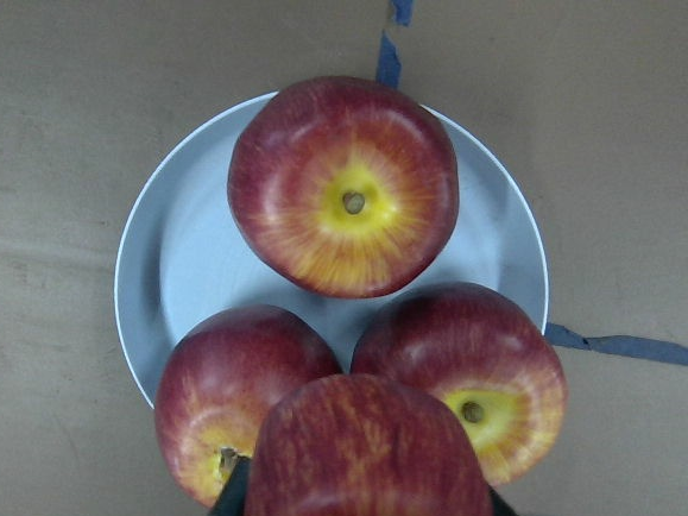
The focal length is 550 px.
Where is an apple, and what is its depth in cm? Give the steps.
Position in the image: (344, 172)
Opposite edges: (253, 120), (439, 253)
Size in the image = √((439 - 253)² + (253 - 120)²) = 229 px
Physical size ≈ 7.4 cm
Distance from the camera = focal length × physical size / size in the image = 550 × 7.4 / 229 = 17.8 cm
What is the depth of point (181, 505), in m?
0.286
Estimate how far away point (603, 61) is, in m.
0.218
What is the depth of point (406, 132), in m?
0.166
